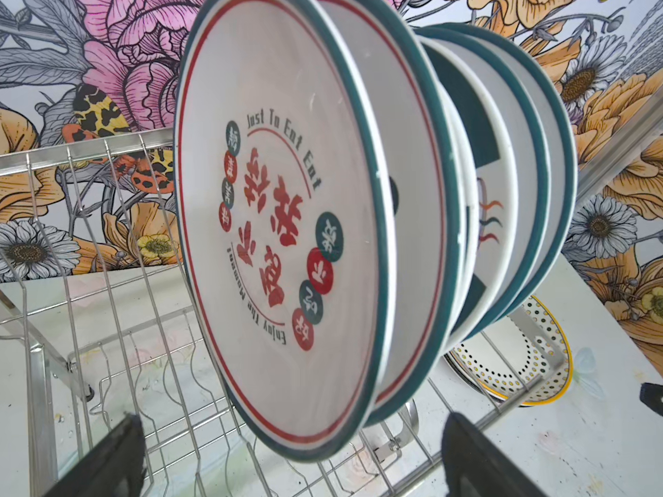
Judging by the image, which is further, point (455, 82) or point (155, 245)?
point (155, 245)

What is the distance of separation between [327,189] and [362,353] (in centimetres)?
5.6

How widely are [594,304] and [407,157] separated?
792 millimetres

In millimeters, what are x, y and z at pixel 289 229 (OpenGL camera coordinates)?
(-20, 8, -159)

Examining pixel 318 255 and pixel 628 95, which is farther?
pixel 628 95

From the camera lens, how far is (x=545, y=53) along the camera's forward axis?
50.0cm

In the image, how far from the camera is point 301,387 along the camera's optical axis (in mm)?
162

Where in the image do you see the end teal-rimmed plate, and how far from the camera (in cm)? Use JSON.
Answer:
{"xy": [284, 219], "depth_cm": 16.1}

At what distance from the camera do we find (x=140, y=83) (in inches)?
13.29

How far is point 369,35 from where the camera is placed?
0.118 metres

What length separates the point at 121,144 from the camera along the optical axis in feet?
0.765

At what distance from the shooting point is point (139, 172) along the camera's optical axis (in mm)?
414

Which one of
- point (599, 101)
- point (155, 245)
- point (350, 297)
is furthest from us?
point (599, 101)

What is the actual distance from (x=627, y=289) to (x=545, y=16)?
563 millimetres

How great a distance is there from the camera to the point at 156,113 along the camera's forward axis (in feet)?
1.199

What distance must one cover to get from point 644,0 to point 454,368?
52.4 cm

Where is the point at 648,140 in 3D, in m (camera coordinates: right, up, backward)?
(0.570, 0.185, -0.692)

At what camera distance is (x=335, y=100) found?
10.6 cm
